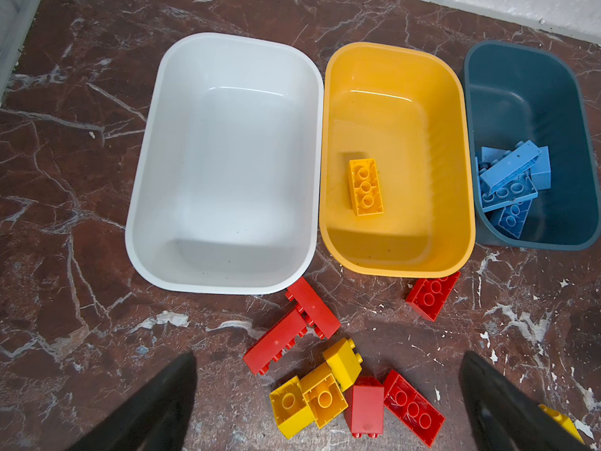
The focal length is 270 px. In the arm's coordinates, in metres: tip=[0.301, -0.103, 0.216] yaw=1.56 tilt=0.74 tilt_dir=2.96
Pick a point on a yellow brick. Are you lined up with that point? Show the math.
Yellow brick: at (293, 414)
Where the gripper would land if it went straight down: (297, 321)
Error right in the picture ≈ -0.001 m
Error up in the picture ≈ -0.077 m
Picture right, in the arm's axes = (cos(yaw), sin(yaw)) = (cos(1.56), sin(1.56)) = (0.011, 1.000)
Picture up, in the arm's axes = (-sin(yaw), cos(yaw)) = (-1.000, 0.011)
Move = error right × picture right + error up × picture up = -0.001 × (0.011, 1.000) + (-0.077) × (-1.000, 0.011) = (0.077, -0.002) m
Goal = tip + move = (0.301, -0.103) + (0.077, -0.002) = (0.378, -0.105) m
Distance to move = √(0.077² + (-0.002)²) = 0.077 m
Lined up (within 0.02 m)? 0.077 ≥ 0.02, so no
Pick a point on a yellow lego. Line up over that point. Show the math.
Yellow lego: at (343, 360)
Where the gripper would land if it went straight down: (297, 321)
Error right in the picture ≈ 0.046 m
Error up in the picture ≈ -0.036 m
Picture right, in the arm's axes = (cos(yaw), sin(yaw)) = (cos(1.56), sin(1.56)) = (0.011, 1.000)
Picture up, in the arm's axes = (-sin(yaw), cos(yaw)) = (-1.000, 0.011)
Move = error right × picture right + error up × picture up = 0.046 × (0.011, 1.000) + (-0.036) × (-1.000, 0.011) = (0.037, 0.046) m
Goal = tip + move = (0.301, -0.103) + (0.037, 0.046) = (0.338, -0.057) m
Distance to move = √(0.037² + 0.046²) = 0.059 m
Lined up to begin with (within 0.02 m)? 0.059 ≥ 0.02, so no
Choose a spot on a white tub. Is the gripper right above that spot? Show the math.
White tub: at (222, 226)
Where the gripper would land if it went straight down: (297, 321)
Error right in the picture ≈ -0.085 m
Error up in the picture ≈ 0.092 m
Picture right, in the arm's axes = (cos(yaw), sin(yaw)) = (cos(1.56), sin(1.56)) = (0.011, 1.000)
Picture up, in the arm's axes = (-sin(yaw), cos(yaw)) = (-1.000, 0.011)
Move = error right × picture right + error up × picture up = -0.085 × (0.011, 1.000) + 0.092 × (-1.000, 0.011) = (-0.093, -0.084) m
Goal = tip + move = (0.301, -0.103) + (-0.093, -0.084) = (0.208, -0.187) m
Distance to move = √((-0.093)² + (-0.084)²) = 0.125 m
Lined up (within 0.02 m)? 0.125 ≥ 0.02, so no
